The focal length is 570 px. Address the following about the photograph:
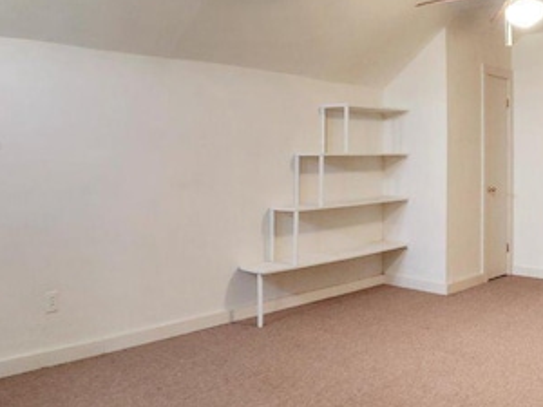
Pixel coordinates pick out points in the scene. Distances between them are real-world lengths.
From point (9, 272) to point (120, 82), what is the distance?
1.32 metres

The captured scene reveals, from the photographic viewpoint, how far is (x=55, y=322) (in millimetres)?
3535

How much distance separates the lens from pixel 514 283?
5497 mm

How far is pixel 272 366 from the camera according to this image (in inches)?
136

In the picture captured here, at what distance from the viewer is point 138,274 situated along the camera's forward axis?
152 inches

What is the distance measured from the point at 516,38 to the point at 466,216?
205 cm

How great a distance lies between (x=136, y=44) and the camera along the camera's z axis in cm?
363

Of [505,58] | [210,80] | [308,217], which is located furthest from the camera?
[505,58]

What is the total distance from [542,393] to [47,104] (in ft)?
10.5

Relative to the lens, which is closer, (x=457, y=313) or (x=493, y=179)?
(x=457, y=313)

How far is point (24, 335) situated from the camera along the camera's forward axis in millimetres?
3422

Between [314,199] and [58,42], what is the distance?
2.43 meters

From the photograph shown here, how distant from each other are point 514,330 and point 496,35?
3088 millimetres

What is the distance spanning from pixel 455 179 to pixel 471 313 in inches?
50.9

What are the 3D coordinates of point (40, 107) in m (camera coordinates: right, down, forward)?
(-1.36, -0.58, 3.39)

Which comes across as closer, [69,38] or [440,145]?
[69,38]

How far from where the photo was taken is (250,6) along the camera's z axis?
3.66 meters

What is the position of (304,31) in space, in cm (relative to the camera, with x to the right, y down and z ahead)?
(26, -130, 416)

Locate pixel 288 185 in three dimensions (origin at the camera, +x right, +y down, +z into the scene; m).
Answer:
(0.15, -0.16, 4.69)

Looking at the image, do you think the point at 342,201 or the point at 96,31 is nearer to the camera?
the point at 96,31

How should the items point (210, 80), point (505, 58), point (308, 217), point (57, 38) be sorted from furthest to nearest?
point (505, 58) > point (308, 217) > point (210, 80) > point (57, 38)

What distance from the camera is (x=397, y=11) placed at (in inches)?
173

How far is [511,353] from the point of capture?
3568 millimetres
